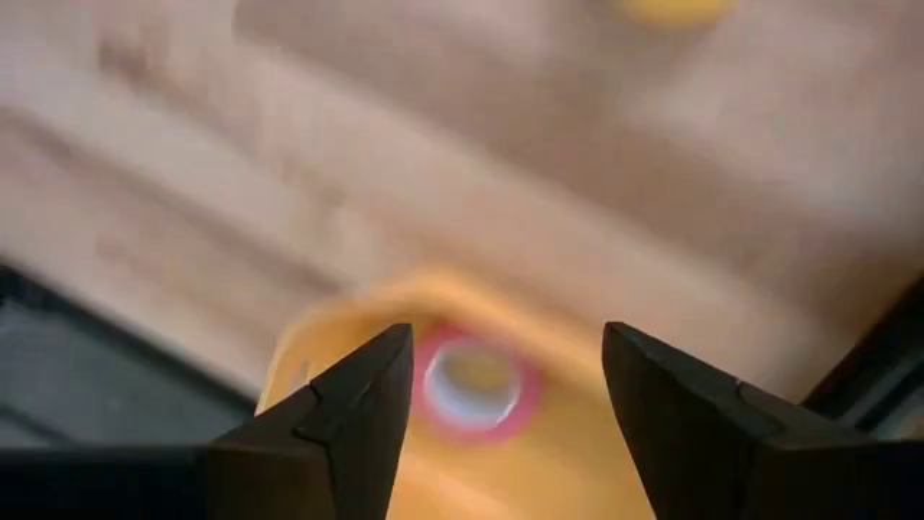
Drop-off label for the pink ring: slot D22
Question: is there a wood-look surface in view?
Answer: Yes, there is

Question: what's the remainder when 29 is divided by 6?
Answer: 5

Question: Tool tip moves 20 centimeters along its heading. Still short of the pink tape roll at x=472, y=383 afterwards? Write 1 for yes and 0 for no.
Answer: 0

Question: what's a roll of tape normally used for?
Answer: Sticking or sealing things

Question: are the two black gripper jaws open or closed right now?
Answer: The jaws are open with a gap between them.

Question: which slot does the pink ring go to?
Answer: Slot D22

